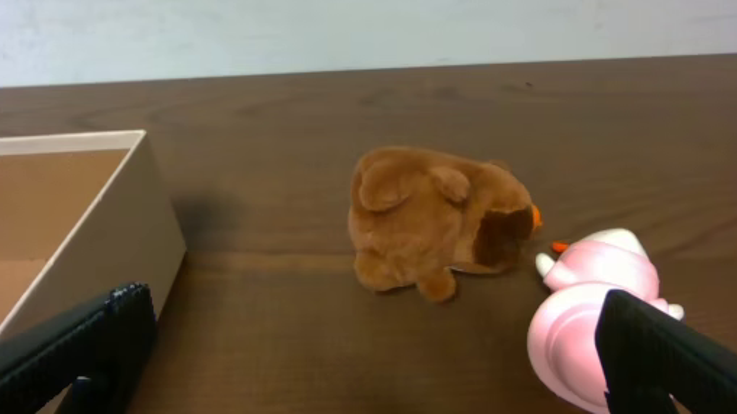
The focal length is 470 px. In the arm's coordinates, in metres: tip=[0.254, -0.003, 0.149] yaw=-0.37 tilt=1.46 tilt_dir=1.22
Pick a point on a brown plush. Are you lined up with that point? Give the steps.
Brown plush: pixel (435, 220)
Spot straight below the gripper: below the picture
Offset right in the picture ≈ 0.027 m
Offset up in the picture ≈ 0.151 m
Picture right, in the arm's axes = (cos(yaw), sin(yaw)) = (cos(-0.37), sin(-0.37)) = (0.932, -0.362)
Picture up, in the arm's axes = (-sin(yaw), cos(yaw)) = (0.362, 0.932)
Move = offset right × picture right + offset up × picture up = 0.027 × (0.932, -0.362) + 0.151 × (0.362, 0.932) = (0.080, 0.131) m
Target = tip + move = (0.254, -0.003) + (0.080, 0.131) = (0.334, 0.128) m
Distance to move = √(0.080² + 0.131²) = 0.153 m
Lined up (within 0.02 m)? 0.153 ≥ 0.02, so no
